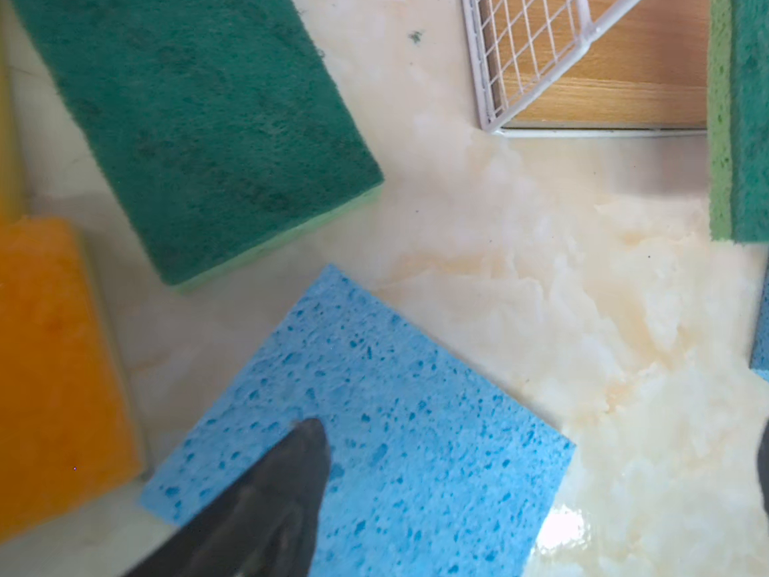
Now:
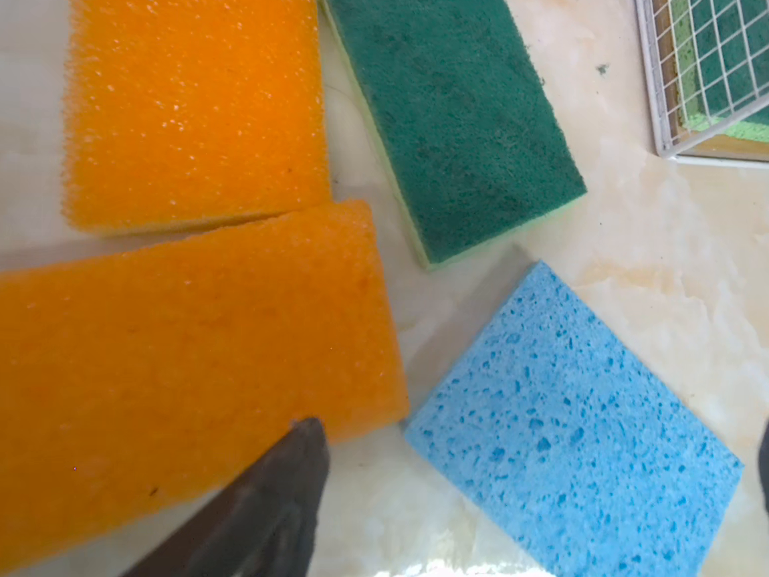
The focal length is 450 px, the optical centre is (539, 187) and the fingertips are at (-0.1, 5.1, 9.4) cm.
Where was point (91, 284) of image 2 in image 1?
out of view
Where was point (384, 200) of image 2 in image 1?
[105, 210]
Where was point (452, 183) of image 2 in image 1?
[192, 185]
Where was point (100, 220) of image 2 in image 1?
out of view
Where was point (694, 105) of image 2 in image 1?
[509, 74]
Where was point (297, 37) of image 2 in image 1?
out of view
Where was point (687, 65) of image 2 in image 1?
[502, 31]
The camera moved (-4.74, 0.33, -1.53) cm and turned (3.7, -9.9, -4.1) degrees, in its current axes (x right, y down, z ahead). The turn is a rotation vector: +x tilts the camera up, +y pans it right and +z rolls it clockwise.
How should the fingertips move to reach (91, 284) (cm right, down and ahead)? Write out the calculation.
Same point in image 1: out of view, so can't triangulate
Estimated depth ≈ 12.4 cm
Right of the camera ≈ -12.4 cm
Down from the camera ≈ 2.5 cm
Offset = (right, down, depth) − fingertips = (-12.4, 2.5, 12.4) − (-0.1, 5.1, 9.4) = (-12.3, -2.6, 3.0) cm
Is that point where the fingertips would close? no
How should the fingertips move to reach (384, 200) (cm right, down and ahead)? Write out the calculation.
Same point in image 1: (105, 210)
Lens distortion: small
With the camera's turn undone = (105, 210) rotated by (-3.7, 9.9, 4.1) degrees = (232, 210)
Disparity in x = 232 − 384 = -152 px
Pixels from centre = 232 − 539 = -307 px
Depth = (focal length × move right − pixels from centre × move ahead) ÷ disparity = (450 × (-4.74) − (-307) × (-1.53)) ÷ (-152) = (-2133 − 469.71) ÷ (-152) = -2602.71 ÷ (-152) = 17.1 cm
Right of the camera = (x − centre x) × depth ÷ focal length = (384 − 539) × 17.1 ÷ 450 = -5.9 cm
Down from the camera = (y − centre y) × depth ÷ focal length = (200 − 187) × 17.1 ÷ 450 = 0.5 cm
Offset = (right, down, depth) − fingertips = (-5.9, 0.5, 17.1) − (-0.1, 5.1, 9.4) = (-5.8, -4.6, 7.7) cm
Is that point where the fingertips would close? no
